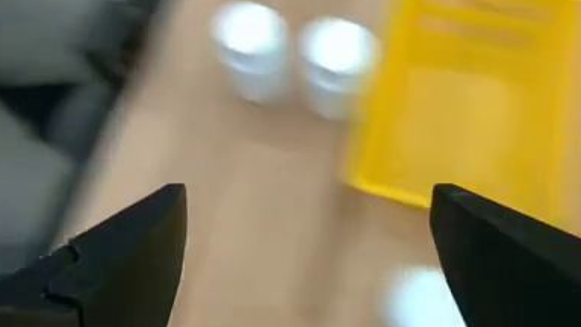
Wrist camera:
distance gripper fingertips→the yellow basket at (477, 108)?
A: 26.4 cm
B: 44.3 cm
A
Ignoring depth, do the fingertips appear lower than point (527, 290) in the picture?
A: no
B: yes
A
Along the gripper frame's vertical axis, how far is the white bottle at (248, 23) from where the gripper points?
0.5 cm up
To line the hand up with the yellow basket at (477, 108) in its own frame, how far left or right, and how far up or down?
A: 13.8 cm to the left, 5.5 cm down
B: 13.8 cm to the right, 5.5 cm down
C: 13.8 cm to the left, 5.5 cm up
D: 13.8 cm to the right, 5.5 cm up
B
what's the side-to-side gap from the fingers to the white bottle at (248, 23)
1.7 cm to the left
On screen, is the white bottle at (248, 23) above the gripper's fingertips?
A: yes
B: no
A
